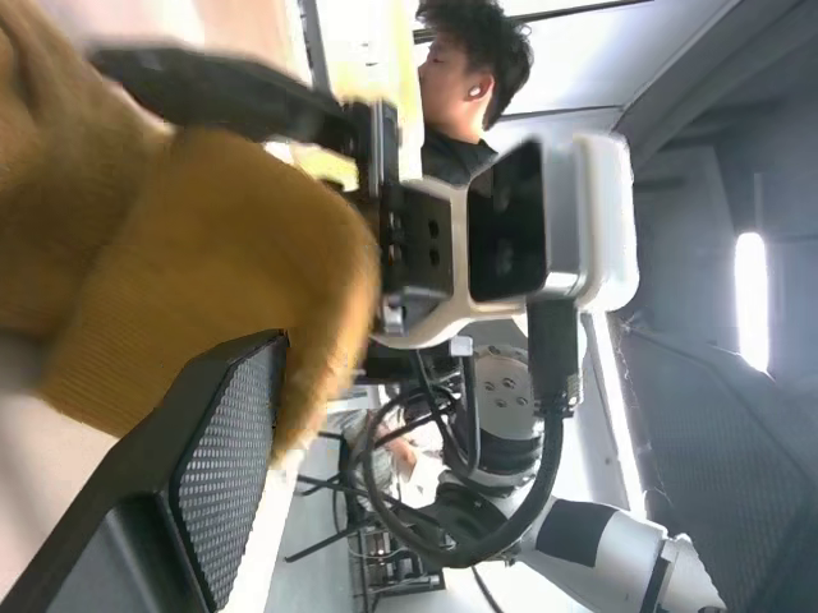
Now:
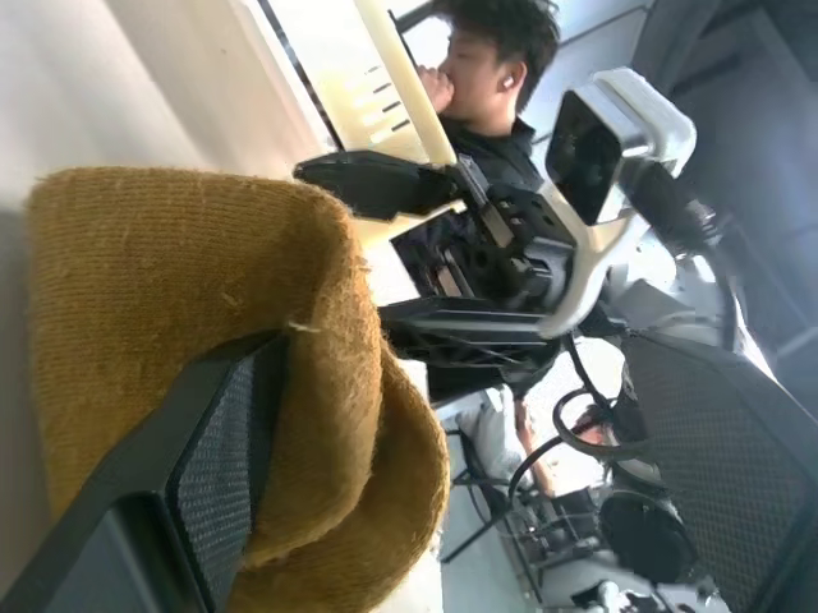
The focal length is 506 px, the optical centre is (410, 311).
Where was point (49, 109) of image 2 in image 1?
out of view
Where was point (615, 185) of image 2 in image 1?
moved
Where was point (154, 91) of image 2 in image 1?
out of view
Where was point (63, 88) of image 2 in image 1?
out of view
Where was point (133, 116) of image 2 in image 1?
out of view
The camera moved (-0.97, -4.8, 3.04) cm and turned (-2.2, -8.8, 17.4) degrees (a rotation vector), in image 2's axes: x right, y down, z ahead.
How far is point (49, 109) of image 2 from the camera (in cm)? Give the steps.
Match in image 1: out of view, so can't triangulate
Depth ≈ 14.4 cm
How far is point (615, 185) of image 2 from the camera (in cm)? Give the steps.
Match in image 1: it moved, so can't triangulate
Depth ≈ 16.1 cm
